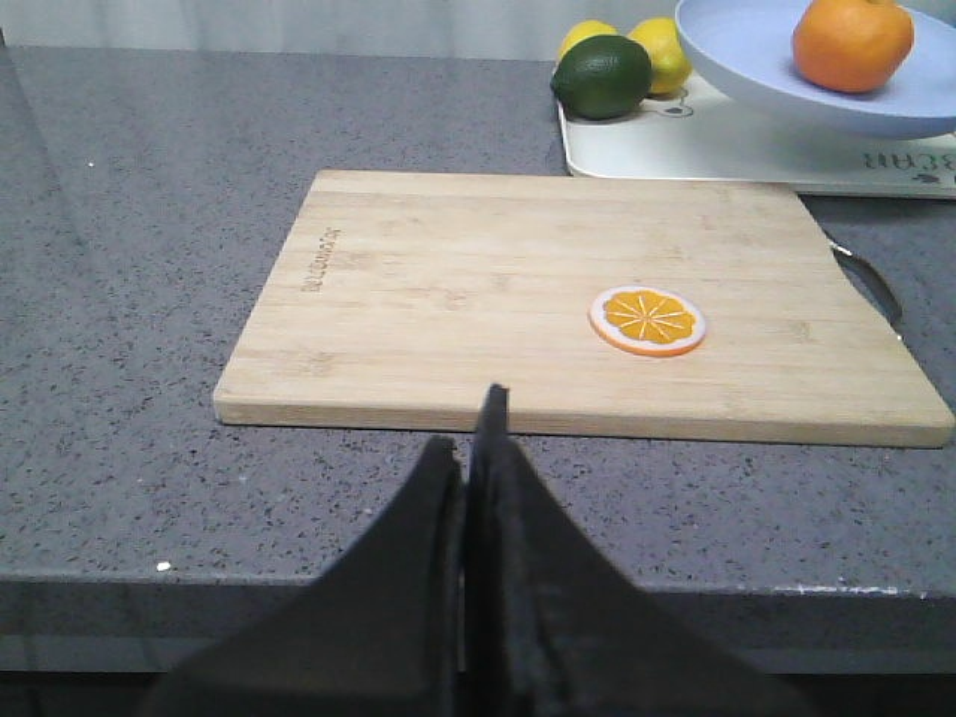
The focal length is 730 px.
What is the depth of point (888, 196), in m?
0.527
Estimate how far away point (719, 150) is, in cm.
59.5
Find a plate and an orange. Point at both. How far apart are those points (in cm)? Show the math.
Plate: pixel (735, 41), depth ~ 54.1 cm
Orange: pixel (643, 320), depth ~ 37.1 cm
Gap across the image ~ 23.1 cm
Depth gap = 54.1 - 37.1 = 17.0 cm
Straight-line distance = sqrt(gap across the image**2 + depth gap**2) = sqrt(23.1**2 + 17.0**2) = 28.7 cm
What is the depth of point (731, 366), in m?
0.350
